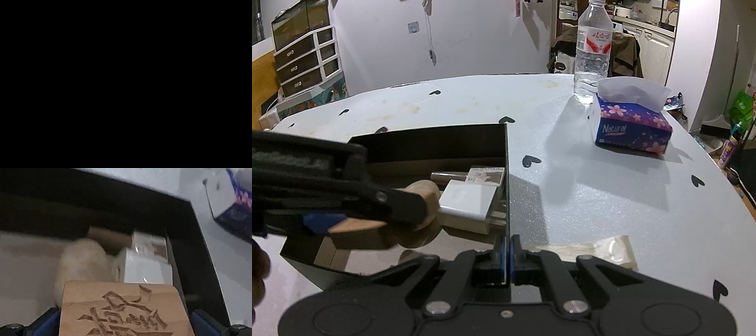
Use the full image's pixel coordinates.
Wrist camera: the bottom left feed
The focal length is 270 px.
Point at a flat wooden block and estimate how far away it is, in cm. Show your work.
Pixel: (127, 326)
Edge pixels: (59, 327), (192, 330)
Span in the image = √((192 - 59)² + (330 - 327)²) = 133 px
Real span ≈ 6.4 cm
Distance from the camera = focal length × real span / span in the image = 270 × 6.4 / 133 = 13.0 cm
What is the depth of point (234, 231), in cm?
41.5
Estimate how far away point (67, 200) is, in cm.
23.0
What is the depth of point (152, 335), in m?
0.122
